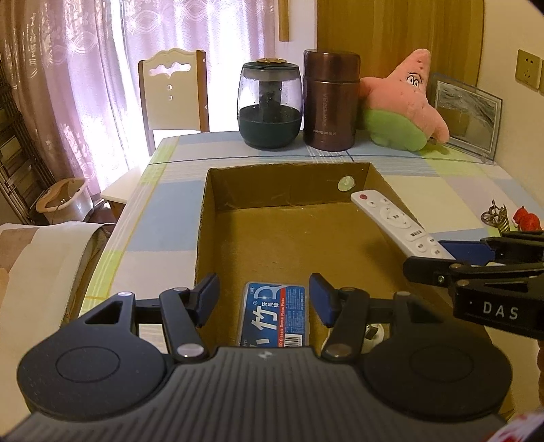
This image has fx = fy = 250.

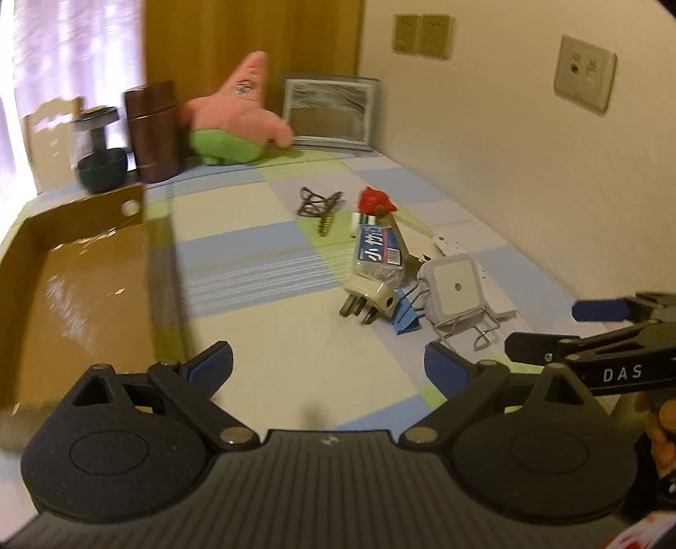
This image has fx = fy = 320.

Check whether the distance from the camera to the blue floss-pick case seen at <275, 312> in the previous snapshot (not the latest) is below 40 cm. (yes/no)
Yes
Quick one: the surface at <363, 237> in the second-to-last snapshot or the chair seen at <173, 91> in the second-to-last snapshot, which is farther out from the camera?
chair seen at <173, 91> in the second-to-last snapshot
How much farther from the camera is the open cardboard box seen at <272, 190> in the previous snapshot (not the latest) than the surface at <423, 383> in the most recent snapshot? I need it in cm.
7
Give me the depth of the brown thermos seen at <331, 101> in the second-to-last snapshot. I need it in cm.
42
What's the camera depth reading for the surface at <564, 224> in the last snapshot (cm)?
35
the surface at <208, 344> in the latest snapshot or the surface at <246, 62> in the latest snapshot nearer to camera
surface at <208, 344> in the latest snapshot
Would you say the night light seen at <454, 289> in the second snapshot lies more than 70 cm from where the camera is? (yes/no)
No
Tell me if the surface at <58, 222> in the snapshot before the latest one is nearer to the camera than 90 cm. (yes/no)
No
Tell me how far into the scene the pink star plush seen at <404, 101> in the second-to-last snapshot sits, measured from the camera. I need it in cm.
40
